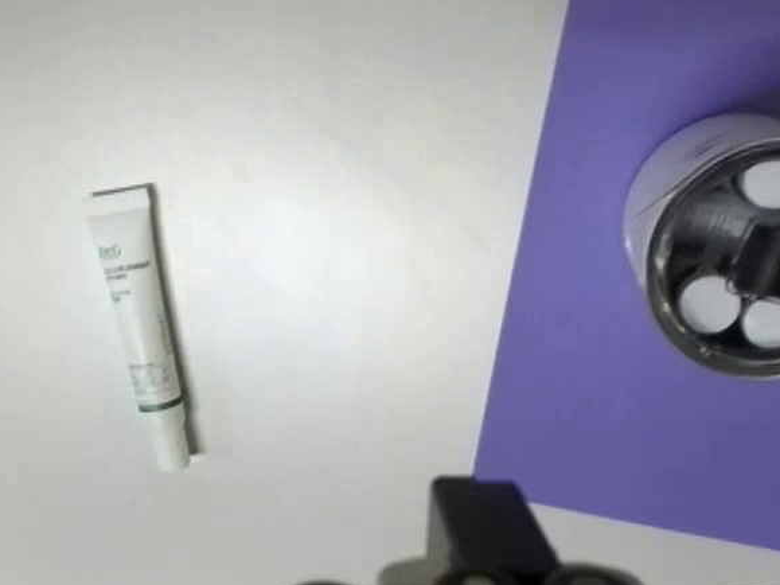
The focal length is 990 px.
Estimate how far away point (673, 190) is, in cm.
34.1
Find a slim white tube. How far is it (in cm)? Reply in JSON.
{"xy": [120, 210], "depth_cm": 48.1}
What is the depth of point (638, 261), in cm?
36.0
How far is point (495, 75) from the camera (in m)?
0.430
